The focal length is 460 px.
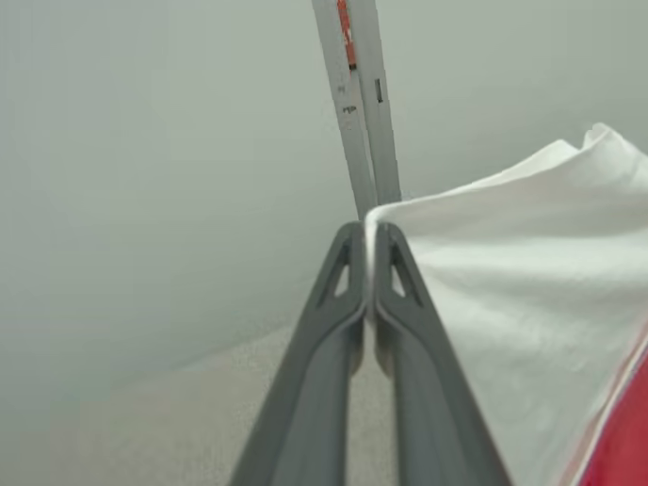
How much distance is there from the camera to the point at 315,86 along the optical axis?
23.97 inches

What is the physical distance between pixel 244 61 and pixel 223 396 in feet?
1.291

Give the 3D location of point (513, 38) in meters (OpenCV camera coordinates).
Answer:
(0.283, -0.305, 0.651)

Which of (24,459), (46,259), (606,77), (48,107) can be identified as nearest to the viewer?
(24,459)

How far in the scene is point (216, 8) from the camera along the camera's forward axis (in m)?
0.532

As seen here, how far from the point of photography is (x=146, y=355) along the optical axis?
74.8 centimetres

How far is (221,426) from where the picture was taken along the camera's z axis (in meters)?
0.379

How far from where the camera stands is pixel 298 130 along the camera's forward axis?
0.634 meters

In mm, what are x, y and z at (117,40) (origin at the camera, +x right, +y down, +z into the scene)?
(-235, -231, 521)

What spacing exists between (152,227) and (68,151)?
0.462ft

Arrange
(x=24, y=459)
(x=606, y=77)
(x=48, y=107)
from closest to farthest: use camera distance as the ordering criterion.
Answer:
(x=24, y=459)
(x=48, y=107)
(x=606, y=77)

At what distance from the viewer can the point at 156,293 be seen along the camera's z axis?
69.9 cm

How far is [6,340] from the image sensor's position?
0.667 metres

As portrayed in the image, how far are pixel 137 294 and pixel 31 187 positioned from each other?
202mm

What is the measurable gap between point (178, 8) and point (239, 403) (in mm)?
433

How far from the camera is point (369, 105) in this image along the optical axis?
644 millimetres

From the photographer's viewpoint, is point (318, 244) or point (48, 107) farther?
point (318, 244)

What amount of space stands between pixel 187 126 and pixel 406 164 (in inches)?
12.82

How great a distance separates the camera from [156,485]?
13.78 inches

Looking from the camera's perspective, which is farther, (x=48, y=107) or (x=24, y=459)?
(x=48, y=107)

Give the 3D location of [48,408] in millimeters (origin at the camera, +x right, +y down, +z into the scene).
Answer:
(-425, 255, 743)

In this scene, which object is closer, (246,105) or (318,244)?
(246,105)

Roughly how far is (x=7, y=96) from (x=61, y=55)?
7.8 cm
